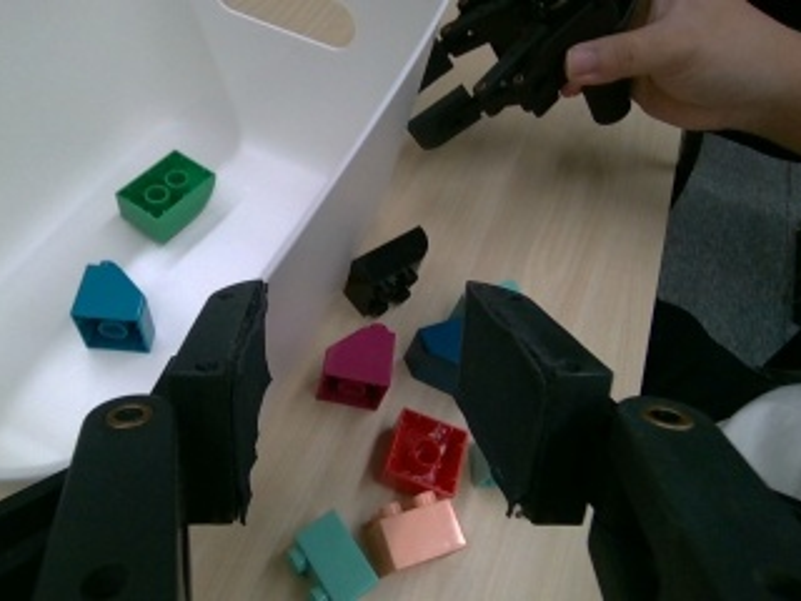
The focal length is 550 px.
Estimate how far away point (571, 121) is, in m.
0.417
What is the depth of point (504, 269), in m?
0.332
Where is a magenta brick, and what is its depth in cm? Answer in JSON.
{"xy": [359, 369], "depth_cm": 25.1}
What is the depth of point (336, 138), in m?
0.328
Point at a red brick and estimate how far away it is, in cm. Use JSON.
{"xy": [421, 452], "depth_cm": 25.1}
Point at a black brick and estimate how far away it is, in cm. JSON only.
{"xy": [386, 266], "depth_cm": 28.4}
